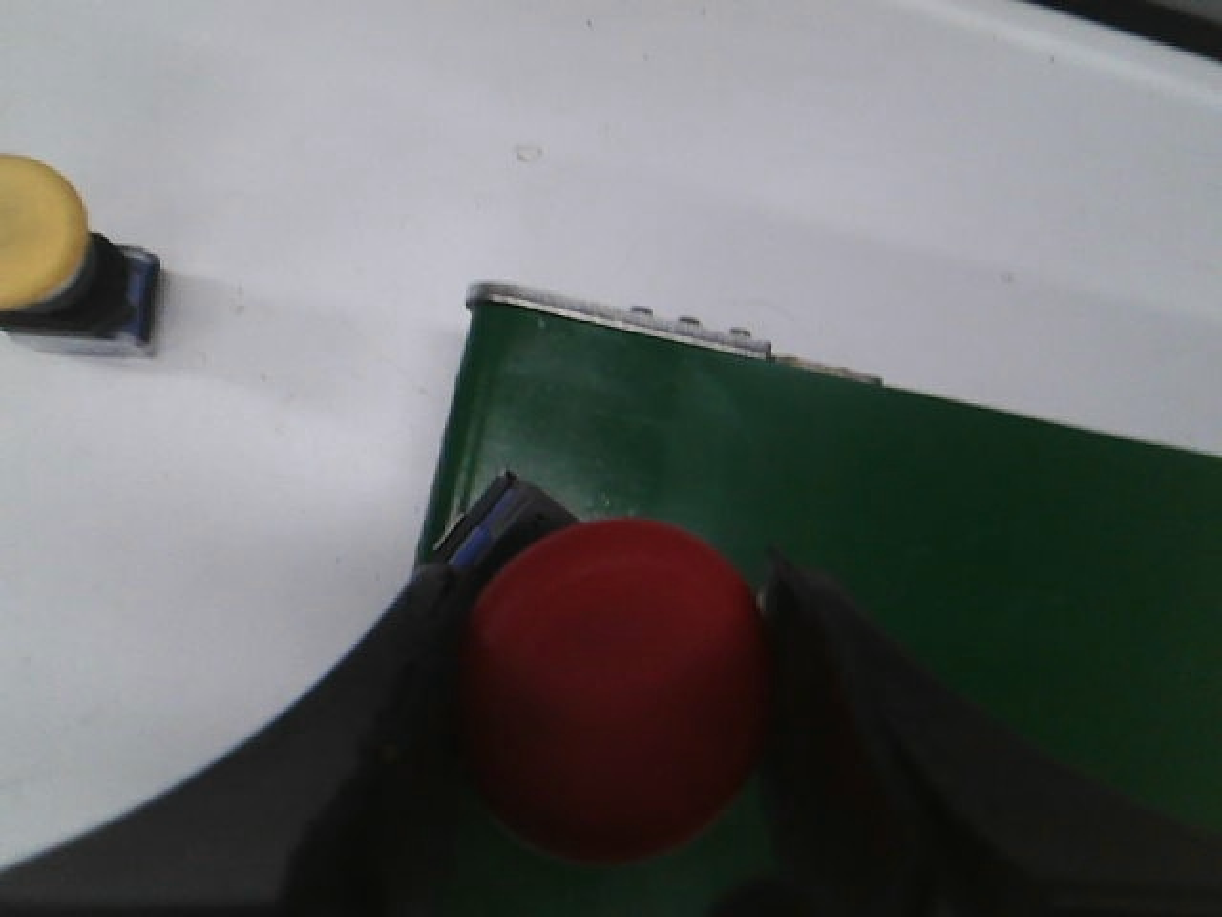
1. How wide is the red button at (617, 654) from the gripper's point of view? Measure in inches.
1.4
2. Please estimate how far the yellow button at (44, 224) lies from the red button at (617, 654). Measure in inches.
7.6
3. What's the depth of the yellow button at (44, 224) in this frame? Measure in inches.
8.8
4. How far into the scene is the red button at (617, 654), counting from the camera? Measure in inches.
4.2
